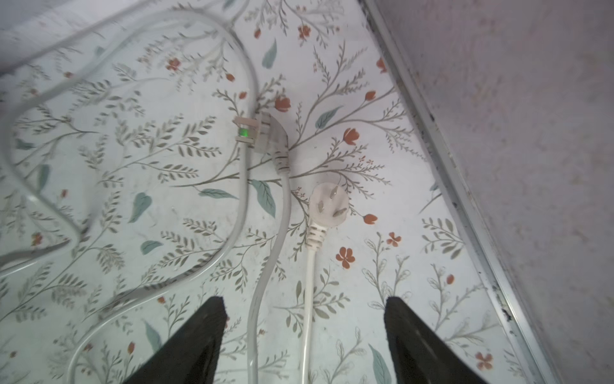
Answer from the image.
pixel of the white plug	(328,205)
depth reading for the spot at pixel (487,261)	231 mm
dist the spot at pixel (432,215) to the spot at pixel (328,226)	98 mm
